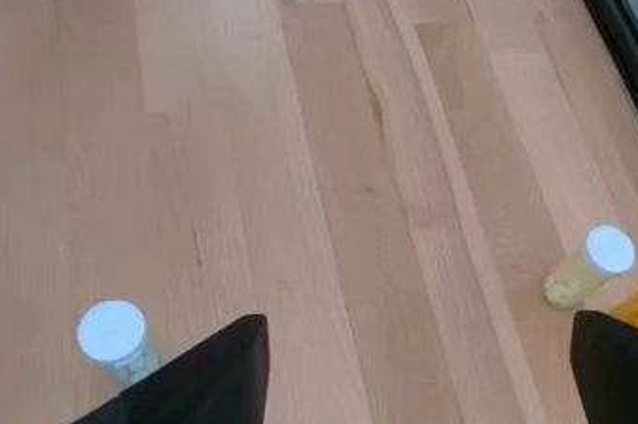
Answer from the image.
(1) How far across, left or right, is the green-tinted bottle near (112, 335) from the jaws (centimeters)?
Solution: Maybe 12.1 centimeters to the left.
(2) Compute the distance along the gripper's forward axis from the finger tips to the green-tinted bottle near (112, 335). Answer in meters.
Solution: About 0.125 meters.
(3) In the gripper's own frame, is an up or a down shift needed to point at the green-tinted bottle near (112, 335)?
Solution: Shift down.
